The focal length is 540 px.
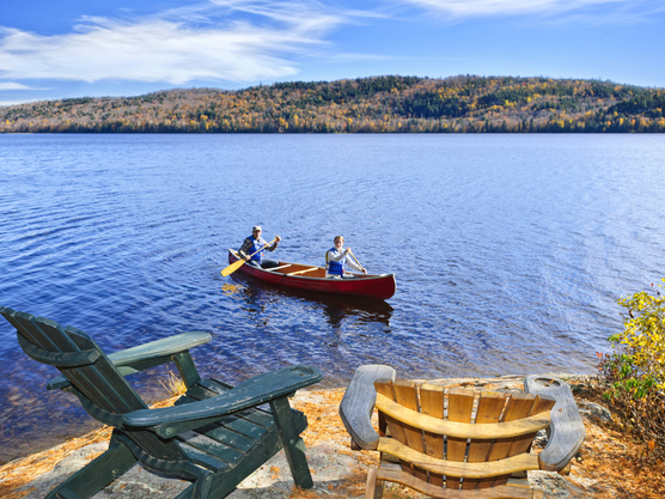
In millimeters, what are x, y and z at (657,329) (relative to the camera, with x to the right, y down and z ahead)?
(3132, 774, 5454)

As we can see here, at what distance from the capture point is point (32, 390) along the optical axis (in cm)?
994

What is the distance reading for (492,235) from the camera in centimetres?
2723

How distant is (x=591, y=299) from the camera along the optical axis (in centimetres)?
1695

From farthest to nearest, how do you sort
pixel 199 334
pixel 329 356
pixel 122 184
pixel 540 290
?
pixel 122 184 → pixel 540 290 → pixel 329 356 → pixel 199 334

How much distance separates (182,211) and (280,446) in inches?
1184

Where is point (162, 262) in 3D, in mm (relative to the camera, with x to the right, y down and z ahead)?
(-6619, 513, 20547)

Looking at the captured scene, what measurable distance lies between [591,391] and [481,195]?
36017mm

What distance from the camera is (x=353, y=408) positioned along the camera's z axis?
3.49 meters

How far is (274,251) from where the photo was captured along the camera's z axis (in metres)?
22.9

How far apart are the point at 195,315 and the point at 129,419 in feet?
40.2

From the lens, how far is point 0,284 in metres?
16.9

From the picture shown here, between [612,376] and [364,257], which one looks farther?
[364,257]

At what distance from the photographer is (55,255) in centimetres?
2083

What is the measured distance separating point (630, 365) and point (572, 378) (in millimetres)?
2183

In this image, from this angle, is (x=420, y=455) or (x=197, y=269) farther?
(x=197, y=269)

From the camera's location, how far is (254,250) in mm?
18150

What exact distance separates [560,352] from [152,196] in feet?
105

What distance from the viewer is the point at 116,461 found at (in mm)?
3921

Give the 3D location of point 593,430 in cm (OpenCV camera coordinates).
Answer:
(266, 185, 574)

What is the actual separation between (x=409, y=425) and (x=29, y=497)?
3.25 metres

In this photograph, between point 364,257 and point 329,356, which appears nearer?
point 329,356

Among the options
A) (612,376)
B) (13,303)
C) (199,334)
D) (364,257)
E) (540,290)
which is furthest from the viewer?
(364,257)
